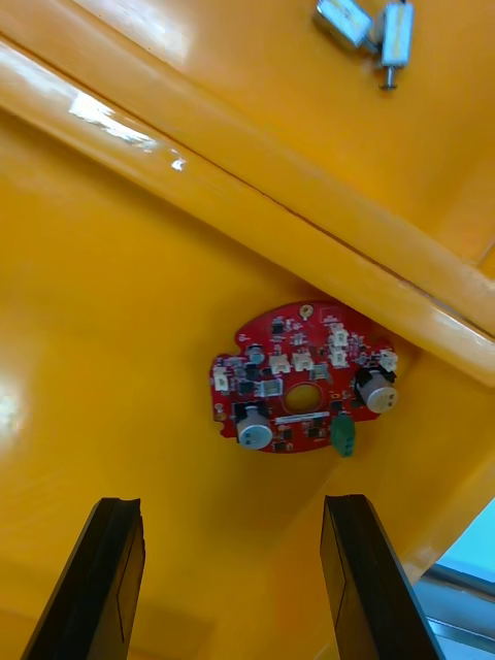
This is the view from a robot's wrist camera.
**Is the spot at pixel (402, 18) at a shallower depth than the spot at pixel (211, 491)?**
yep

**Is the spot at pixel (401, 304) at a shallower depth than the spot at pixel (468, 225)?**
yep

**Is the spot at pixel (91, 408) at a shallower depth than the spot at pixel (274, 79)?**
nope

